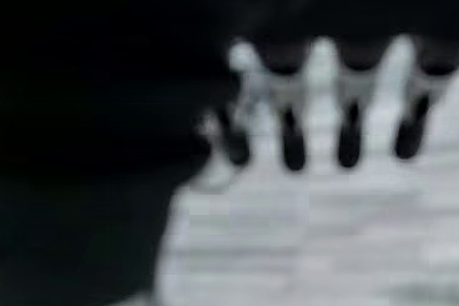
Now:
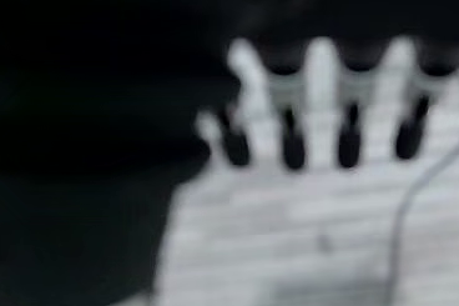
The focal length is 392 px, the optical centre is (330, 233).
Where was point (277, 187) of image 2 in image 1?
[407, 226]
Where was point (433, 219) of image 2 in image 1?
out of view
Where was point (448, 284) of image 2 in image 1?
out of view
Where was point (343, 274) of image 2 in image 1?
out of view
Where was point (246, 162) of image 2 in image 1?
on the gripper
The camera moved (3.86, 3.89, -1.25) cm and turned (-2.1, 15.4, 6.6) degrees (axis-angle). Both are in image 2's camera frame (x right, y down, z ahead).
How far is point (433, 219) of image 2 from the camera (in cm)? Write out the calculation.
Same point in image 1: out of view, so can't triangulate
Depth ≈ 63.7 cm
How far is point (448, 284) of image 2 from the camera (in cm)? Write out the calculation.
Same point in image 1: out of view, so can't triangulate
Depth ≈ 59.8 cm
